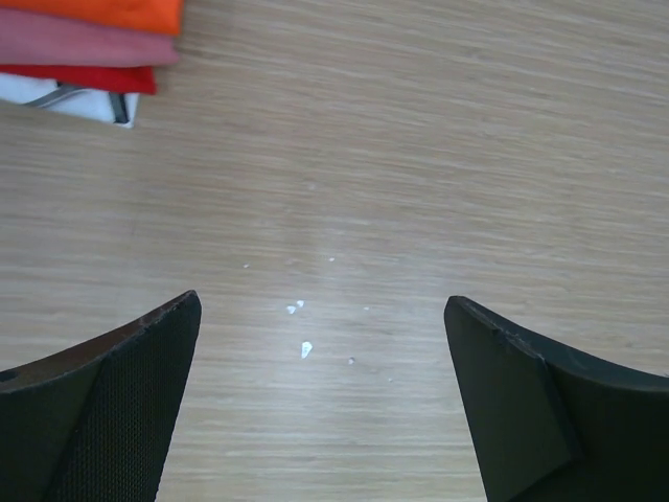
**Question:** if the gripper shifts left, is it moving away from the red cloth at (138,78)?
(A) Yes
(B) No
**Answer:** (B) No

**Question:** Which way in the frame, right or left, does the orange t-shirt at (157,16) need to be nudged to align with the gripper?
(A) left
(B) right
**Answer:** (B) right

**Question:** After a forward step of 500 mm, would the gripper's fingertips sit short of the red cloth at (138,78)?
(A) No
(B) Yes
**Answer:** (A) No

